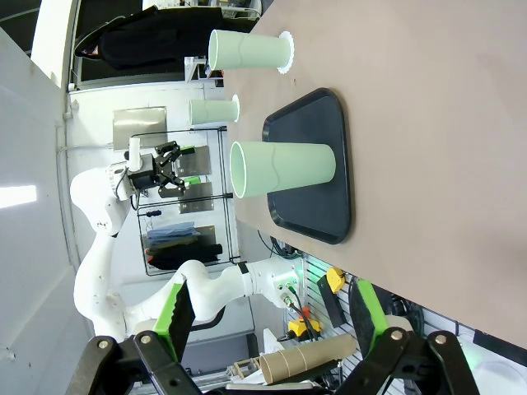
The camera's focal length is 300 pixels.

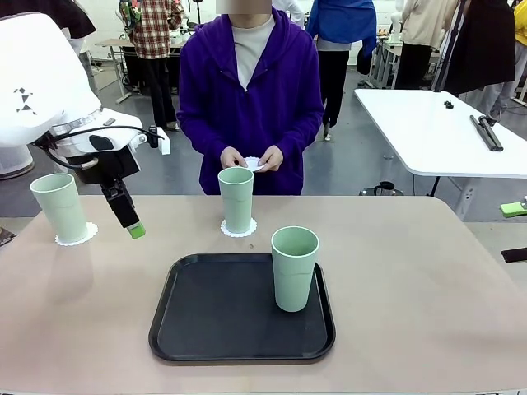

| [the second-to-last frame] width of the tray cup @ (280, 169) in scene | 74 mm |
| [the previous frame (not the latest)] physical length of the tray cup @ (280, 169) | 173 mm |
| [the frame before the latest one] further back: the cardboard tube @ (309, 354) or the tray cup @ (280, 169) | The cardboard tube |
